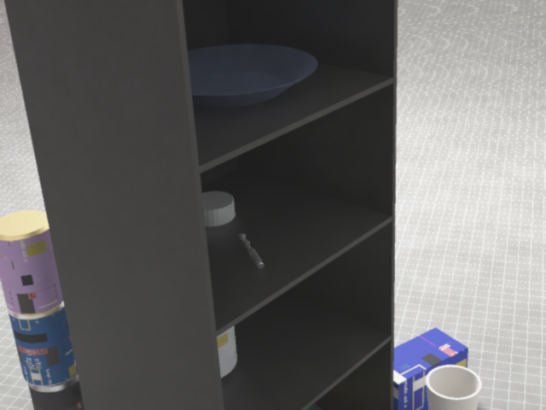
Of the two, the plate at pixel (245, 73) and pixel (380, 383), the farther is pixel (380, 383).
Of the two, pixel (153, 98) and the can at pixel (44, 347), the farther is the can at pixel (44, 347).
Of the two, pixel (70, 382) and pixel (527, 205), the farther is pixel (527, 205).
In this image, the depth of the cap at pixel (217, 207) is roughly 37 in.
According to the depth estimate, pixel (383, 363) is 41 in from the camera.
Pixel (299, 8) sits 36 in from the camera.
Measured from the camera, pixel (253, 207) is 38 in away.
